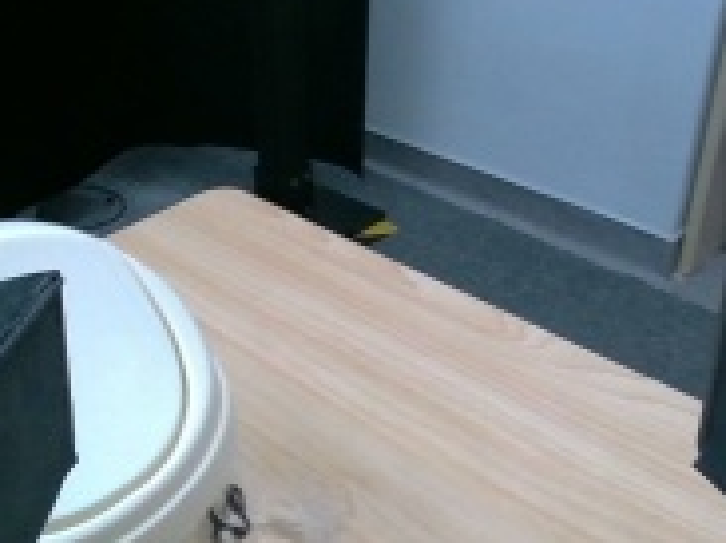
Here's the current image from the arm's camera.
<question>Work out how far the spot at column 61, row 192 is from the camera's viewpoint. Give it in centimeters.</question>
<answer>approximately 163.7 centimeters</answer>
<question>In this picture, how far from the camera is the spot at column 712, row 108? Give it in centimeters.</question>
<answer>approximately 147.2 centimeters</answer>
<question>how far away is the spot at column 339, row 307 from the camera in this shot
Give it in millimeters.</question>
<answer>approximately 560 millimeters</answer>
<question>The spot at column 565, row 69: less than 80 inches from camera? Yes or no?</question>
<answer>yes</answer>
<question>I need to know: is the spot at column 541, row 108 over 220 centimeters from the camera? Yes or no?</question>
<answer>no</answer>
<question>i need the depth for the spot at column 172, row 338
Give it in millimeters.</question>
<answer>approximately 274 millimeters</answer>
